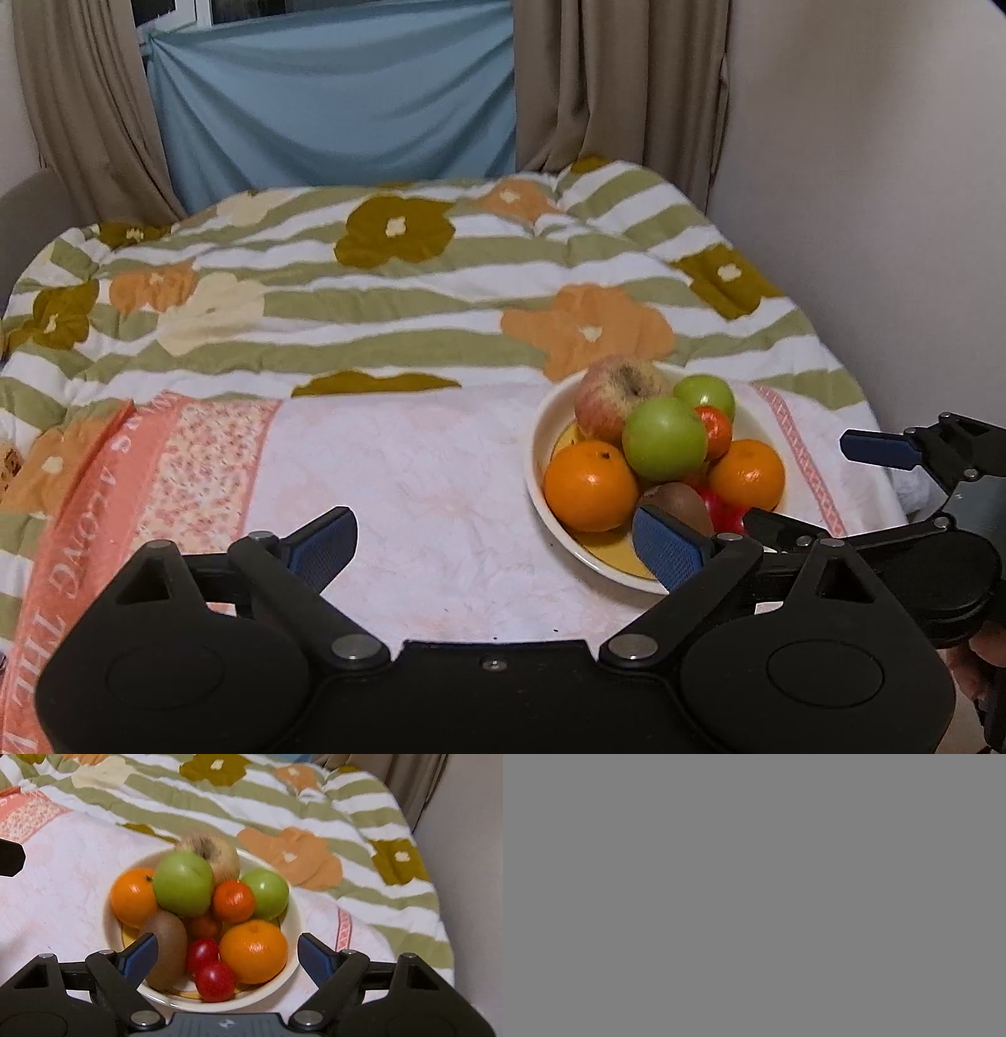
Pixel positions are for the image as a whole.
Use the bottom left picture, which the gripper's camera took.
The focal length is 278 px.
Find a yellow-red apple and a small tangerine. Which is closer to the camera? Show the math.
Yellow-red apple: at (218, 855), depth ~ 27.0 cm
Small tangerine: at (233, 901), depth ~ 23.3 cm
Comparison: 23.3 < 27.0
Closer: small tangerine
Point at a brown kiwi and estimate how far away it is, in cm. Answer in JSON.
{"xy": [166, 940], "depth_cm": 20.3}
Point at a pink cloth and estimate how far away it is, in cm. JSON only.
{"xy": [36, 903], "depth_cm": 26.8}
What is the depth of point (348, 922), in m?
0.31
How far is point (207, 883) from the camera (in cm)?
21.9
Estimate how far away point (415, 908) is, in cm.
53.1
